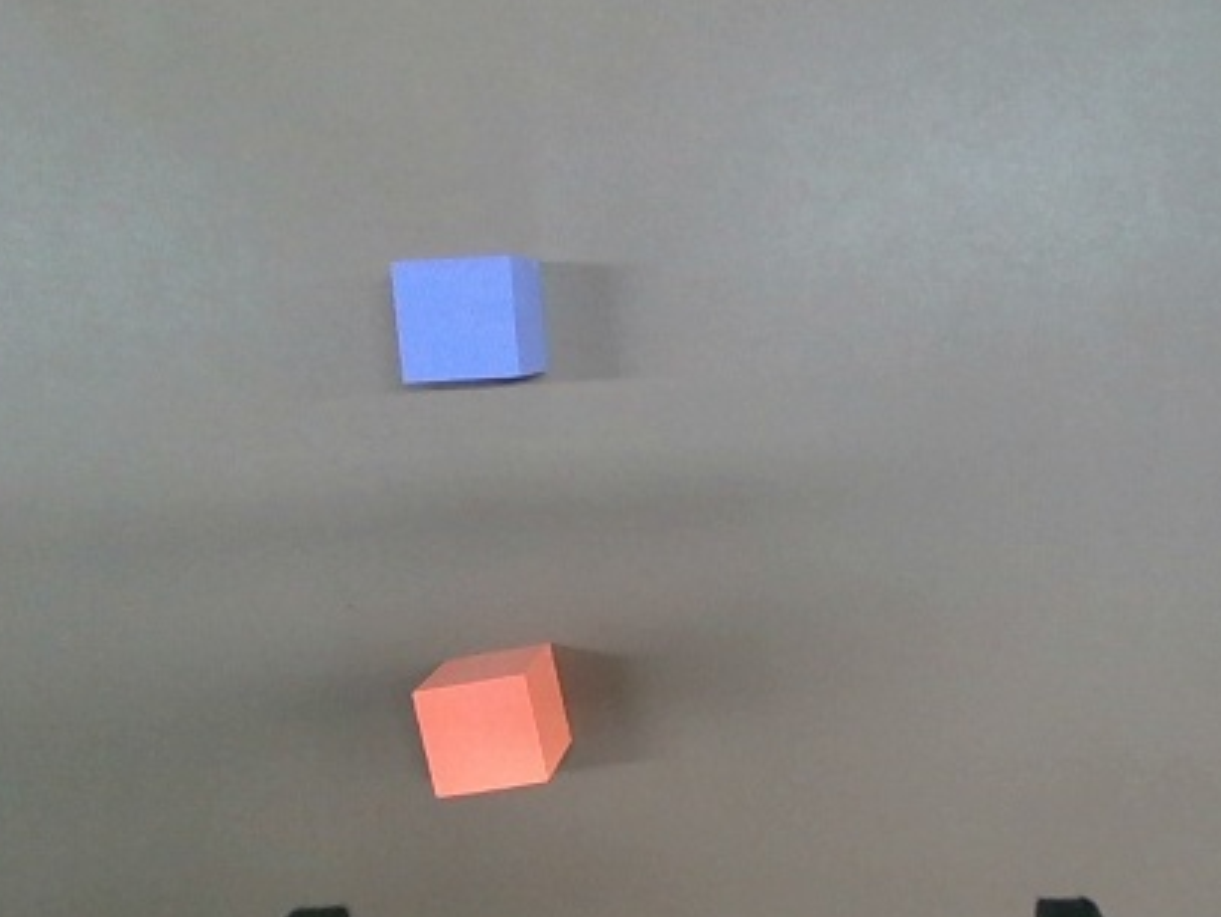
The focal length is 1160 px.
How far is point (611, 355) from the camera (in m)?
0.626
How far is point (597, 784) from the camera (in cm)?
67.0
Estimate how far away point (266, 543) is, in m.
0.651
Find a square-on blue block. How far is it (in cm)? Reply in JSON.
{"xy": [472, 326], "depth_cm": 56.5}
